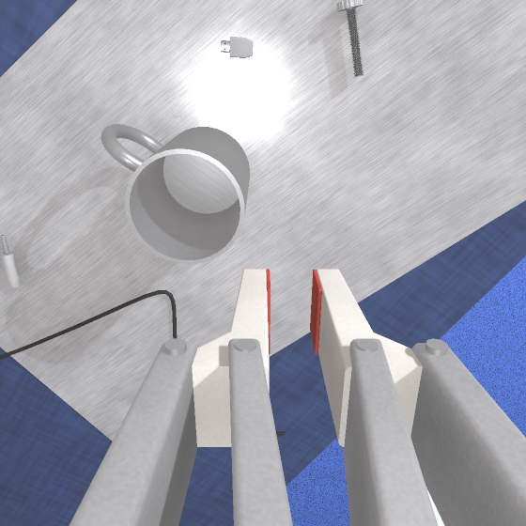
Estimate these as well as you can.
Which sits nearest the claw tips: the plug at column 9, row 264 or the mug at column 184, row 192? The mug.
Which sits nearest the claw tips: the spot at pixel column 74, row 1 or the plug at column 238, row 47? The plug at column 238, row 47.
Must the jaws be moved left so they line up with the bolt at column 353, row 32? No.
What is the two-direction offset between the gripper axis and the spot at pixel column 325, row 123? Right 0.044 m / up 0.036 m.
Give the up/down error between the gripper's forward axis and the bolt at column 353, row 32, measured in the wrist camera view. Up 0.102 m.
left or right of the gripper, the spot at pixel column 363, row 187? Right.
